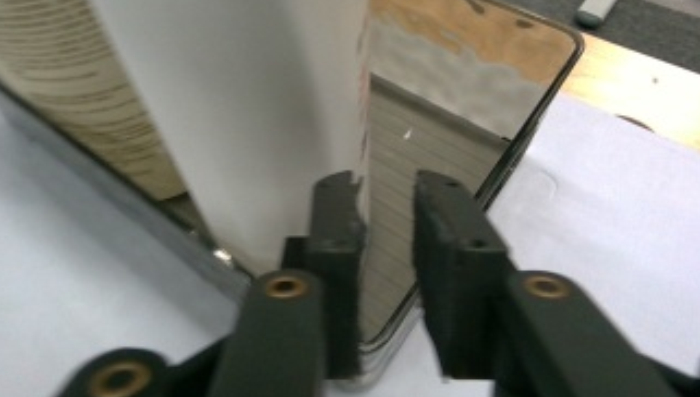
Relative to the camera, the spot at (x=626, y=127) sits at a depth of 254 millimetres.
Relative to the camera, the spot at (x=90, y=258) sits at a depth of 223 millimetres.
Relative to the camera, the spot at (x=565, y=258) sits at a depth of 217 millimetres.
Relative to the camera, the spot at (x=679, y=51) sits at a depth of 1141 millimetres.
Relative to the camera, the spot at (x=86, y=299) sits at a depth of 213 millimetres.
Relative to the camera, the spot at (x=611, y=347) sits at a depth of 59 millimetres.
